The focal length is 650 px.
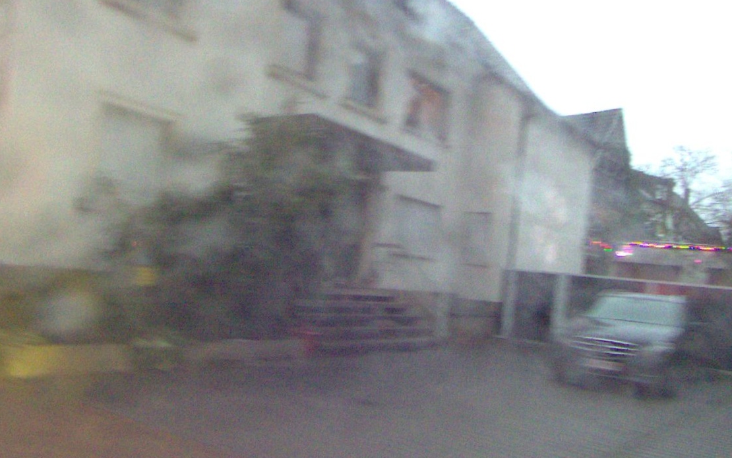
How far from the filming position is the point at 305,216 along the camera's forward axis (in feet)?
28.0

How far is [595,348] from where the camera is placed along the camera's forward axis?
9.35 m

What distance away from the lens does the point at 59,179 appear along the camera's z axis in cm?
826

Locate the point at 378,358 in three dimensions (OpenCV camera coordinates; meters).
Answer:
(0.21, 2.02, 10.42)

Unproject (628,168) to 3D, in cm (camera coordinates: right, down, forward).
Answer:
(1533, -334, 3810)

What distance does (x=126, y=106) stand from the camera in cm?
899

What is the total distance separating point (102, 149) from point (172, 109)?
1.19 meters

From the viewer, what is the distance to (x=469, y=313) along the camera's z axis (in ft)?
47.9

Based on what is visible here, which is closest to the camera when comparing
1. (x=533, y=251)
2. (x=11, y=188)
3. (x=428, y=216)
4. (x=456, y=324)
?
(x=11, y=188)

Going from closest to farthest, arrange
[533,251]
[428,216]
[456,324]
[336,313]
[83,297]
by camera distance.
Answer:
[83,297], [336,313], [456,324], [428,216], [533,251]

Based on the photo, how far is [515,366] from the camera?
1115 centimetres

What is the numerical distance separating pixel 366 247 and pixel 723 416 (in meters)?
7.30

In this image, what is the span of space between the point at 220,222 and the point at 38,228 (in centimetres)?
226

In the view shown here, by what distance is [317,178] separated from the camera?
8.64 m

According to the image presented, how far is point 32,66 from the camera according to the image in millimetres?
7955

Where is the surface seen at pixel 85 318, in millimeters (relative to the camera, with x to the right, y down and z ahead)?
(-2748, 844, 6351)

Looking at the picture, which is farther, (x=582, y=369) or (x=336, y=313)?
(x=336, y=313)

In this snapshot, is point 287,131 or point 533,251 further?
point 533,251

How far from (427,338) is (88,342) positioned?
22.5ft

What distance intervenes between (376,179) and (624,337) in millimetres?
6251

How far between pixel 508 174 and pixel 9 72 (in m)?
11.4

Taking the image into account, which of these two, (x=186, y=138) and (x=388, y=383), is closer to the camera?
(x=388, y=383)

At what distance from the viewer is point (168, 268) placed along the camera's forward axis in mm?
8157
